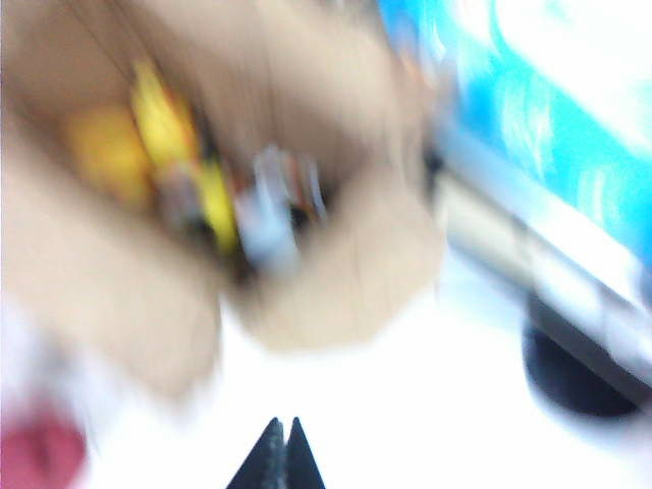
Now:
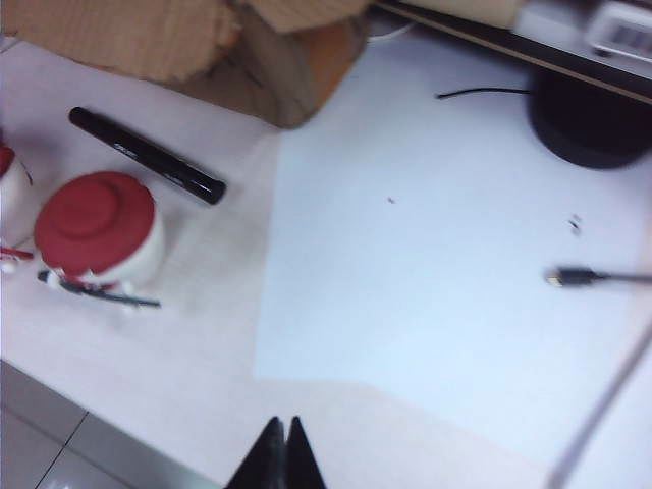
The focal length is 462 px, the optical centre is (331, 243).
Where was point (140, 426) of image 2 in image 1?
out of view
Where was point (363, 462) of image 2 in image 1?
out of view
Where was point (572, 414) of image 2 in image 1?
out of view
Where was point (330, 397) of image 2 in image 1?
out of view
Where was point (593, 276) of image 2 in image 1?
out of view
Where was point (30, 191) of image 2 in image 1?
out of view
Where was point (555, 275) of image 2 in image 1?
out of view
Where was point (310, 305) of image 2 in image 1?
out of view
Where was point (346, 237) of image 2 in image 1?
hidden
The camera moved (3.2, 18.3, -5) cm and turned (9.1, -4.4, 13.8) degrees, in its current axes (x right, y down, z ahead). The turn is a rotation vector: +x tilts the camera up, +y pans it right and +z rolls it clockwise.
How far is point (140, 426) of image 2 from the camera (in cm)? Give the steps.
In image 1: out of view, so can't triangulate
Estimated depth ~ 26.9 cm
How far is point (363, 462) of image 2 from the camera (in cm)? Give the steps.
In image 1: out of view, so can't triangulate
Estimated depth ~ 26.1 cm
